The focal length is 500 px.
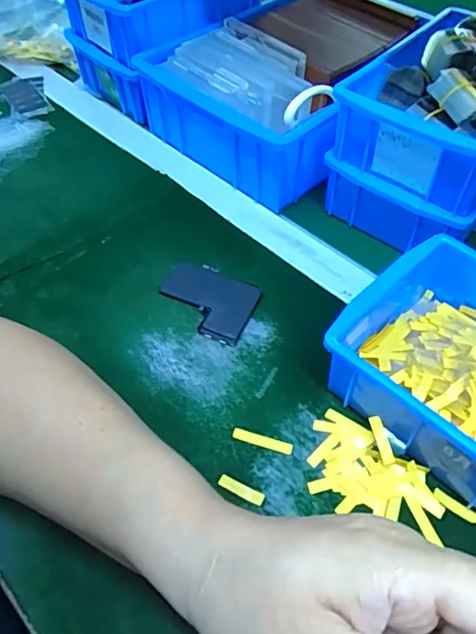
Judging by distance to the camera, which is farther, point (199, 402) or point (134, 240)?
point (134, 240)

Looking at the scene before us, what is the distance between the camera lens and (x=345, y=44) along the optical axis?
577mm

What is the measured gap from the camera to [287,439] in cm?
33.6

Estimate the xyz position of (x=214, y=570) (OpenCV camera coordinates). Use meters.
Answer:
(-0.008, 0.084, 0.167)

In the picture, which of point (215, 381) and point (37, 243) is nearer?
point (215, 381)

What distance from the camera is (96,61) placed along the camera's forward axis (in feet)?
1.775

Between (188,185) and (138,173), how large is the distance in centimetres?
5.9

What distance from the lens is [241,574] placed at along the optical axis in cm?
16.2

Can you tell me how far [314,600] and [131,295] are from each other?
30.3cm

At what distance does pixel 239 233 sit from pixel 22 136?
0.291 metres

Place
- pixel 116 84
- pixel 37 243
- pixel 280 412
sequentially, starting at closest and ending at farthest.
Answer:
pixel 280 412 → pixel 37 243 → pixel 116 84

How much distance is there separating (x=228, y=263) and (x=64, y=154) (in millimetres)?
248

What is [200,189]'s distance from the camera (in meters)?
0.490

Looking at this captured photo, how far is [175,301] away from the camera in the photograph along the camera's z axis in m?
0.406

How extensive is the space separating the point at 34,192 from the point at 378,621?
1.600ft

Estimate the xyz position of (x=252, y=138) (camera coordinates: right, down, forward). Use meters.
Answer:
(0.012, -0.146, 0.410)

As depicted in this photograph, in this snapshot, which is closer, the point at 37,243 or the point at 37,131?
the point at 37,243

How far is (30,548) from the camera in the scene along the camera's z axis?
0.957 ft

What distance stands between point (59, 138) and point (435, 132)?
1.320 ft

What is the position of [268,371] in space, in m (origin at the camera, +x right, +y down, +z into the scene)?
(0.022, 0.040, 0.369)

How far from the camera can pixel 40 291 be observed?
0.413m

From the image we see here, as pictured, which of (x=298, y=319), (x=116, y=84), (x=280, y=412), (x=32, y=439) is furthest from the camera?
(x=116, y=84)

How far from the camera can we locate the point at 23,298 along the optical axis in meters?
0.407
